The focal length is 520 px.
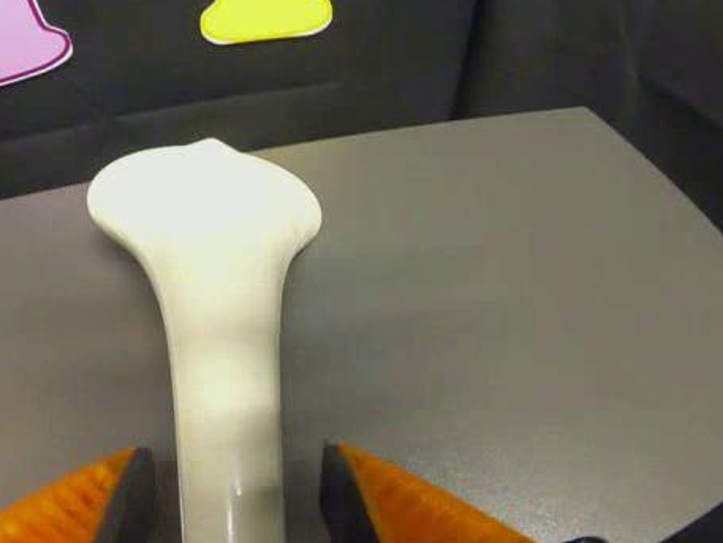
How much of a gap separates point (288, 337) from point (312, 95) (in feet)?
1.776

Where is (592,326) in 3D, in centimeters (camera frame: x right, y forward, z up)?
(11.4, 23.4, -3.1)

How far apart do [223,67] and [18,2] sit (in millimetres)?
271

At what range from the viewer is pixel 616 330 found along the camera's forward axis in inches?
9.18

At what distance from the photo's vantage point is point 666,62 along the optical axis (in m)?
0.499

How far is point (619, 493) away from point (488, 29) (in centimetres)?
68.5

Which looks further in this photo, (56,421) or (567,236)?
(567,236)

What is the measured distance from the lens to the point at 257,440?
0.537 ft

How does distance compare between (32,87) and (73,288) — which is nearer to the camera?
(73,288)

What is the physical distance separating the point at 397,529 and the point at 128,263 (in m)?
0.202

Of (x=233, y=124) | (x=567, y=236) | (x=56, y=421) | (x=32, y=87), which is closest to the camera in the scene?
(x=56, y=421)

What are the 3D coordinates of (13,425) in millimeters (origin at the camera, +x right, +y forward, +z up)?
(-145, 179, -81)

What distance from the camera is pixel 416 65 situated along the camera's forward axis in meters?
0.695

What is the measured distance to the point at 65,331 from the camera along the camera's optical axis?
0.699 feet

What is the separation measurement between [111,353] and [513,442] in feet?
0.586

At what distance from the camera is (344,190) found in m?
0.282

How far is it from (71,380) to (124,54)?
0.493m

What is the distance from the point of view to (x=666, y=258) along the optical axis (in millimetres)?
259

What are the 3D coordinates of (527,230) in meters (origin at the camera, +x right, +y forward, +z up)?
(0.091, 0.270, 0.024)

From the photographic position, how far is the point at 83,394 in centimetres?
19.3

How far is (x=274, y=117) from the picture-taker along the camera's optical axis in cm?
67.2

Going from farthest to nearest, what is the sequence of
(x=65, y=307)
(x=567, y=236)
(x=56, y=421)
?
1. (x=567, y=236)
2. (x=65, y=307)
3. (x=56, y=421)

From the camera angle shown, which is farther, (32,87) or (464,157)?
(32,87)
